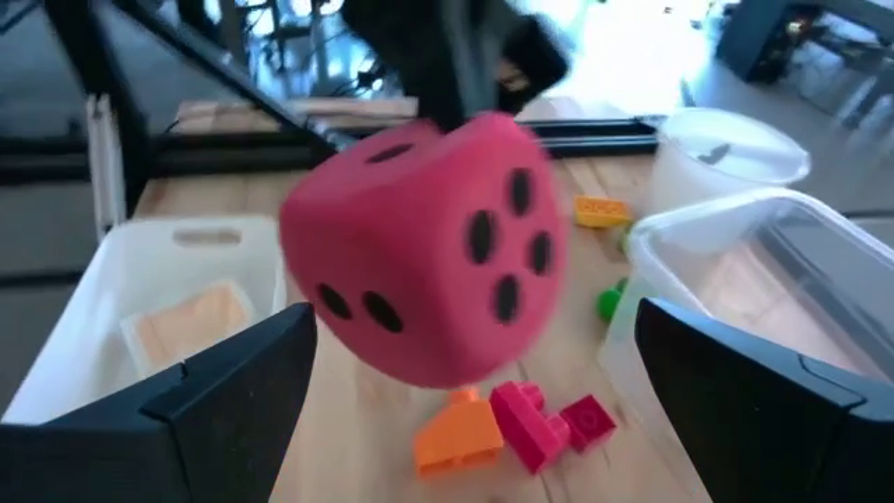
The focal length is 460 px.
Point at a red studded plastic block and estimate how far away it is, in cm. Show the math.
Position in the image: (535, 432)
Edge pixels: (501, 385), (555, 458)
Size in the image = √((555 - 501)² + (458 - 385)²) = 91 px
True size ≈ 6.4 cm
Depth = focal length × true size / size in the image = 460 × 6.4 / 91 = 32.4 cm
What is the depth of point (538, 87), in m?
0.268
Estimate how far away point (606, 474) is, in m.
0.344
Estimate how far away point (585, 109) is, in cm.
75.1
